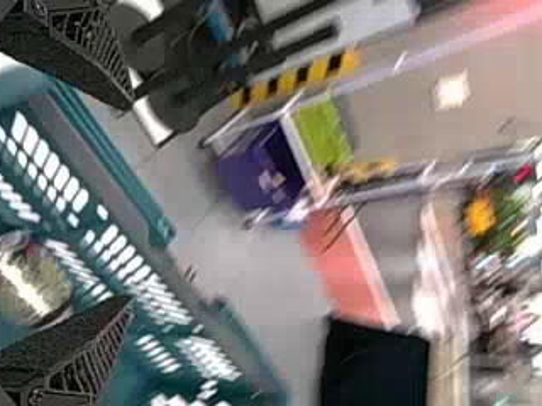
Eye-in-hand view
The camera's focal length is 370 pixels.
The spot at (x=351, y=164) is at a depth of 2.2 metres.
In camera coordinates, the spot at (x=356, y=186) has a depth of 2.1 metres.
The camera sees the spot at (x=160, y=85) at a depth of 1.4 metres.
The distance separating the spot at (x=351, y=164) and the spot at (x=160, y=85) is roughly 1.2 metres.
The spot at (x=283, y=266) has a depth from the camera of 2.3 metres.
